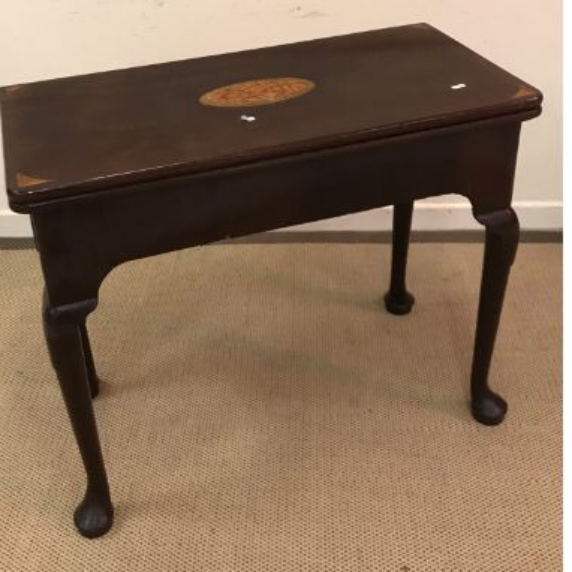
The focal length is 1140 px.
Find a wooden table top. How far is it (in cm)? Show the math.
Location: (247, 110)
Edge pixels: (5, 145), (530, 87)
Apparent size = sqrt((530 - 5)^2 + (145 - 87)^2) = 528 px
Physical size ≈ 85.8 cm
Distance = focal length * physical size / apparent size = 1140 * 85.8 / 528 = 185.2 cm
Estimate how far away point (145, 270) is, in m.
2.721
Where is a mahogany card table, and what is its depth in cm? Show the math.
Location: (256, 172)
Edge pixels: (32, 226), (539, 110)
Apparent size = sqrt((539 - 32)^2 + (226 - 110)^2) = 520 px
Physical size ≈ 82.6 cm
Distance = focal length * physical size / apparent size = 1140 * 82.6 / 520 = 181.1 cm
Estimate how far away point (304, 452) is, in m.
2.127
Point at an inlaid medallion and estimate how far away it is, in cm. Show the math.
Location: (256, 92)
Edge pixels: (199, 101), (313, 84)
Apparent size = sqrt((313 - 199)^2 + (101 - 84)^2) = 115 px
Physical size ≈ 19.3 cm
Distance = focal length * physical size / apparent size = 1140 * 19.3 / 115 = 191.3 cm
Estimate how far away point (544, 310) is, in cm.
248.8
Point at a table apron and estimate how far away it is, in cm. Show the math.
Location: (268, 198)
Edge pixels: (39, 247), (515, 148)
Apparent size = sqrt((515 - 39)^2 + (247 - 148)^2) = 486 px
Physical size ≈ 75.3 cm
Distance = focal length * physical size / apparent size = 1140 * 75.3 / 486 = 176.6 cm
